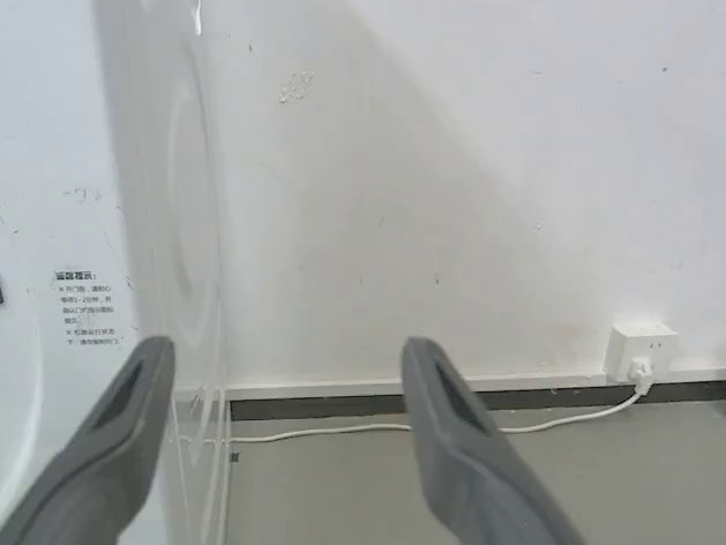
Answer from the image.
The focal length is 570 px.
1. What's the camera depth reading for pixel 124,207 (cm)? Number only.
28.5
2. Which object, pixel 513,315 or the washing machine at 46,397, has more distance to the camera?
pixel 513,315
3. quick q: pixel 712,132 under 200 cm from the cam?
yes
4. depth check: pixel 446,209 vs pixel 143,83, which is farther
pixel 446,209
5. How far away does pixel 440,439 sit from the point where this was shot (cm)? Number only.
8.8
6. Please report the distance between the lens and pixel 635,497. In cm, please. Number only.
83.6
